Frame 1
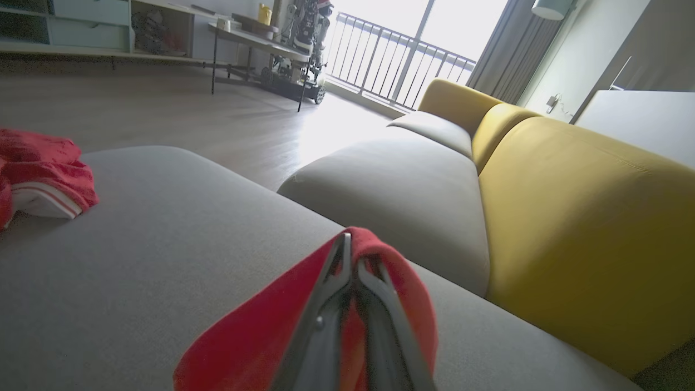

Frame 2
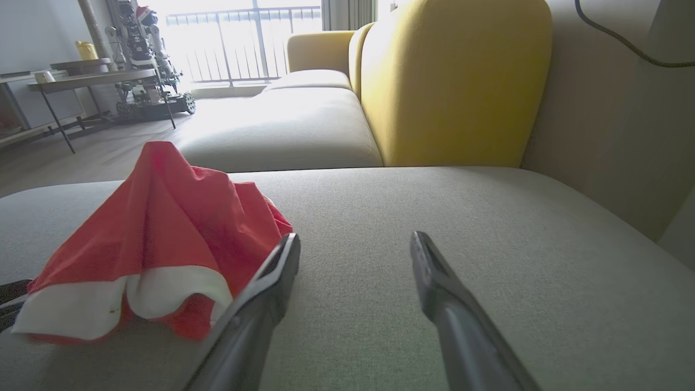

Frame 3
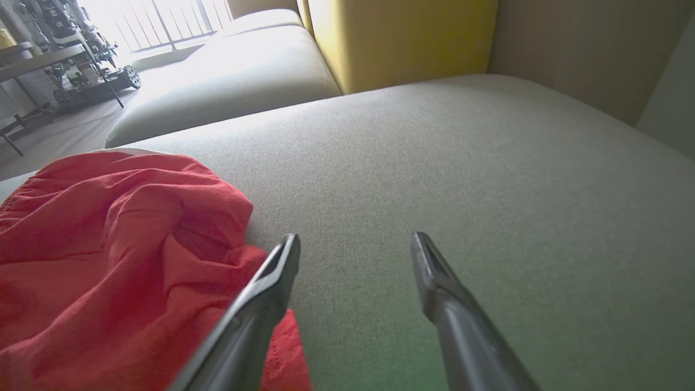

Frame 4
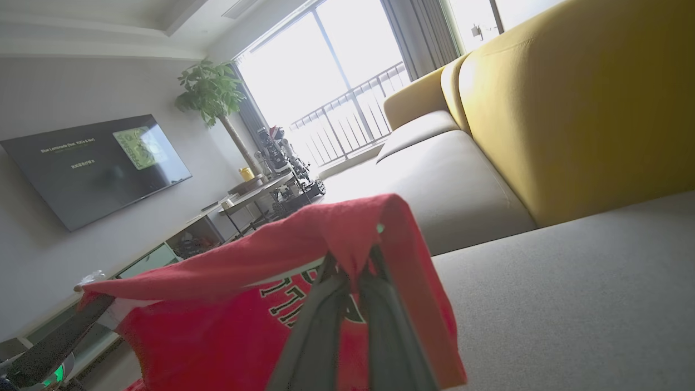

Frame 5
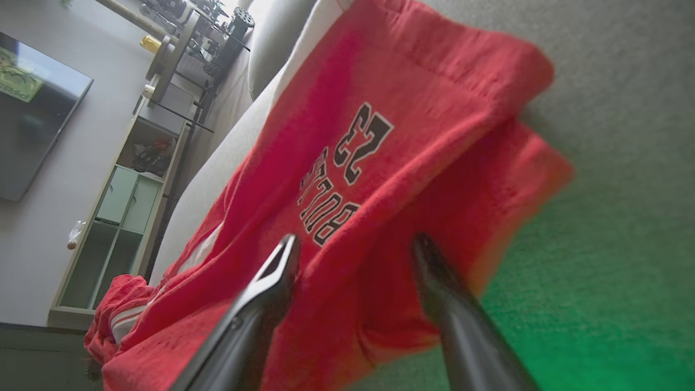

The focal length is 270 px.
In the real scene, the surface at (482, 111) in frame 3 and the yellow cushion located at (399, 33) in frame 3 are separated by 29.4 cm, point to point.
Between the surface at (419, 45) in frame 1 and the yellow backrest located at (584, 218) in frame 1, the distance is 371.3 cm.
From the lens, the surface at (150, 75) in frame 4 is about 310.6 cm away.
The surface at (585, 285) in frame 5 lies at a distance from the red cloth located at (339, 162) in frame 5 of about 9.9 cm.
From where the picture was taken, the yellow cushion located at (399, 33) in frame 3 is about 53.6 cm away.
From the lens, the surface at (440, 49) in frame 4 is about 335.3 cm away.
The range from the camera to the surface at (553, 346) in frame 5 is 6.4 cm.
